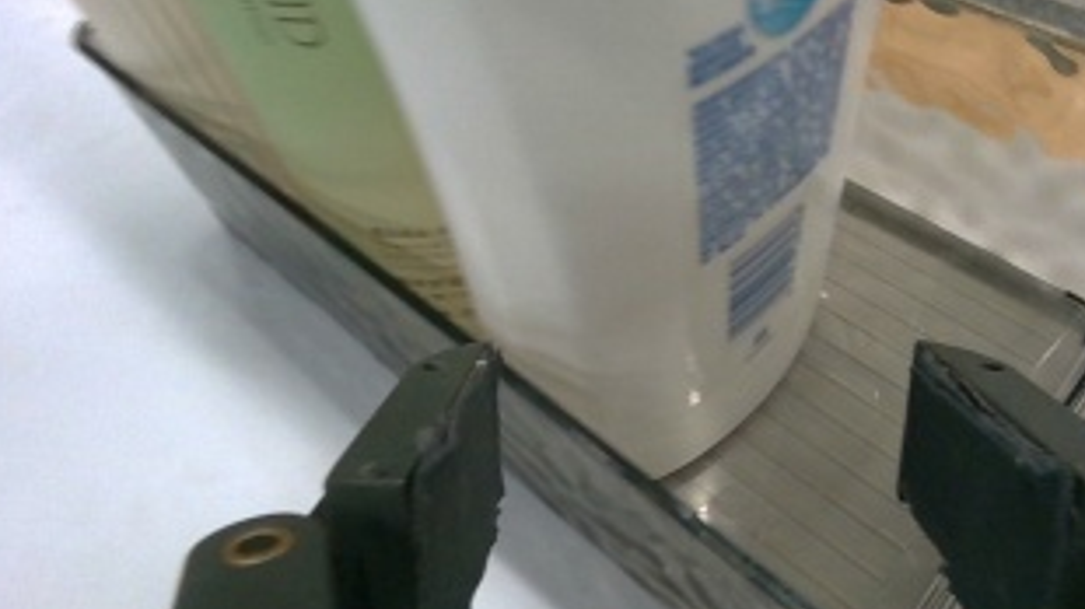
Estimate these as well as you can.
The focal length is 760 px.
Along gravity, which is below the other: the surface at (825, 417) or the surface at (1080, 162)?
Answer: surface at (825, 417)
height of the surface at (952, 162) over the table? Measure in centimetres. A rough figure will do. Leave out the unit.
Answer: 3
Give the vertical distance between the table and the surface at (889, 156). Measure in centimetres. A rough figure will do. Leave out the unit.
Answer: 2
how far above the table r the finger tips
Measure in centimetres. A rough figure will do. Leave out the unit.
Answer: 9
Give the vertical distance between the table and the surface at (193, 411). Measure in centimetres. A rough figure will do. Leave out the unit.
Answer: 0
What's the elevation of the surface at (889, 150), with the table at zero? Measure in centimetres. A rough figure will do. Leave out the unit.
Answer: 2
